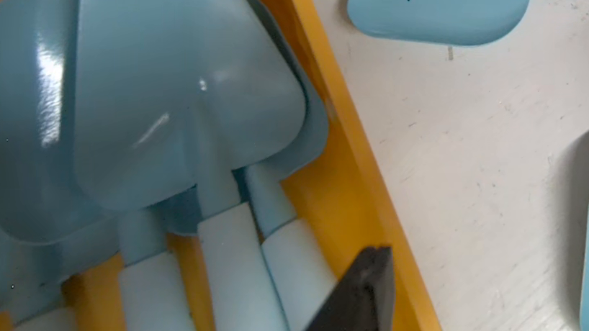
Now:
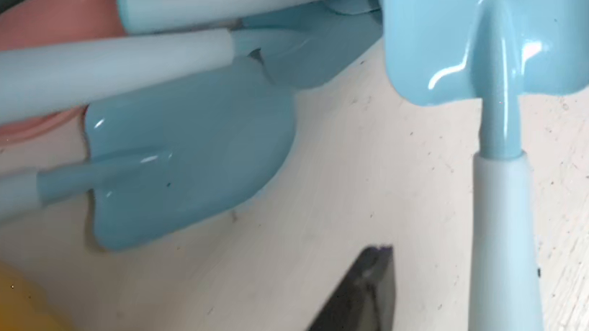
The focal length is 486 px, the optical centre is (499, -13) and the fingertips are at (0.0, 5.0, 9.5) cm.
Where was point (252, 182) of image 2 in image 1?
[480, 32]
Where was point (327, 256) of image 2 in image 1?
[518, 132]
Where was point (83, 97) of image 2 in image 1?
out of view
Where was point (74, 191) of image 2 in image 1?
out of view
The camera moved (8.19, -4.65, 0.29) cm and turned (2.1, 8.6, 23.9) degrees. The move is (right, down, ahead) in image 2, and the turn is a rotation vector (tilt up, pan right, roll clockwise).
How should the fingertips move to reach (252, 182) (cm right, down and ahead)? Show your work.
In image 1: (480, 32)
Lens distortion: small
Without the rotation = (480, 32) rotated by (-2.1, -8.6, -23.9) degrees = (432, 69)
Shift in x = 432 - 252 = 180 px
Pixels from centre = 432 - 499 = -67 px
Depth = (focal length * move right - pixels from centre * move ahead) / shift = (486 * 8.19 - (-67) * 0.29) / 180 = (3980.34 - (-19.43)) / 180 = 3999.77 / 180 = 22.2 cm
Right of the camera: about -11.3 cm
Down from the camera: about 8.3 cm
Offset = (right, down, depth) - fingertips = (-11.3, 8.3, 22.2) - (0.0, 5.0, 9.5) = (-11.3, 3.3, 12.7) cm
Would the fingertips close on that exact spot? no
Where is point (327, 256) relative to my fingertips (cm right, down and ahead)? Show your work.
In image 1: (518, 132)
Lens distortion: small
Without the rotation = (518, 132) rotated by (-2.1, -8.6, -23.9) degrees = (508, 145)
Shift in x = 508 - 327 = 181 px
Pixels from centre = 508 - 499 = 9 px
Depth = (focal length * move right - pixels from centre * move ahead) / shift = (486 * 8.19 - 9 * 0.29) / 181 = (3980.34 - 2.61) / 181 = 3977.73 / 181 = 22.0 cm
Right of the camera: about -7.8 cm
Down from the camera: about 11.4 cm
Offset = (right, down, depth) - fingertips = (-7.8, 11.4, 22.0) - (0.0, 5.0, 9.5) = (-7.8, 6.4, 12.5) cm
Would the fingertips close on that exact spot? no
